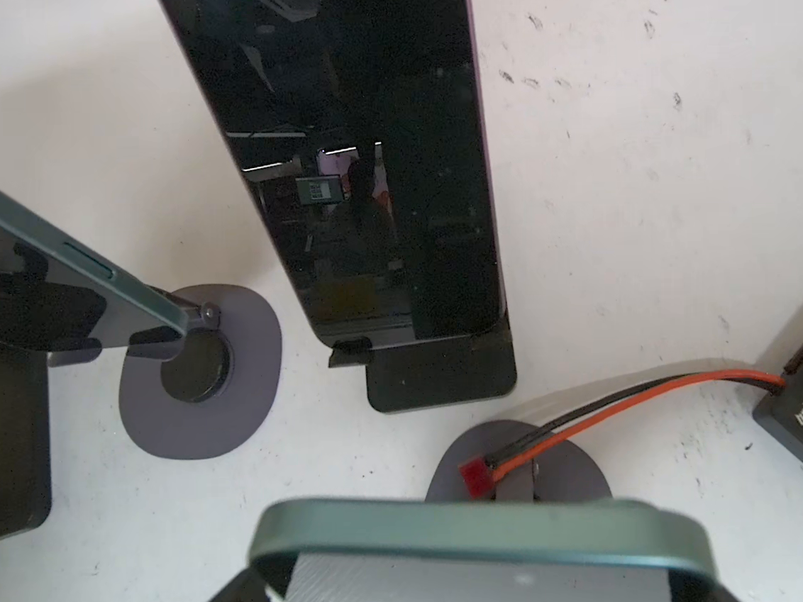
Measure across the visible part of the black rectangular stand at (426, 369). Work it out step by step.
Actual size ≈ 7.0 cm
Opposite edges: (366, 382), (512, 352)
Size in pixels = √((512 − 366)² + (382 − 352)²) = 149 px
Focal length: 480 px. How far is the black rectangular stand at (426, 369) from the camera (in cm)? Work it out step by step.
Depth = focal length × actual size ÷ size in pixels = 480 × 7.0 ÷ 149 = 22.6 cm
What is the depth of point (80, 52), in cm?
29.6
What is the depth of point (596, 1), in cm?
27.2
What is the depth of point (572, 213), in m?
0.24
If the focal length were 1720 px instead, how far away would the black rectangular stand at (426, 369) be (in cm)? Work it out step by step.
Depth = focal length × actual size ÷ size in pixels = 1720 × 7.0 ÷ 149 = 80.8 cm
